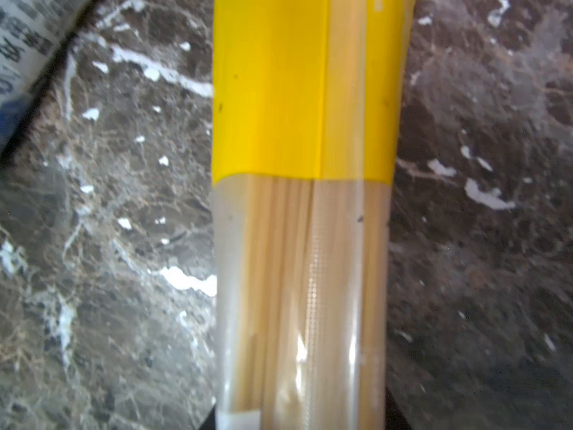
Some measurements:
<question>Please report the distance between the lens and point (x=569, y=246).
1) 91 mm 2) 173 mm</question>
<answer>1)</answer>
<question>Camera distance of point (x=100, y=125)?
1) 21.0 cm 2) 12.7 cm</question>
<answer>2)</answer>
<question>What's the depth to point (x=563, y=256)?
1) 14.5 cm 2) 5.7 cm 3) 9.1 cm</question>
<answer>3)</answer>
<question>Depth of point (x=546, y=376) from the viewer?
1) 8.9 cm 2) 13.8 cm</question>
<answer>1)</answer>
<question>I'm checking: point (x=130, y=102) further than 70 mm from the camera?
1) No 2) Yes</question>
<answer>2)</answer>
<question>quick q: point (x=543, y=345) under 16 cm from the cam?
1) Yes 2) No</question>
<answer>1)</answer>
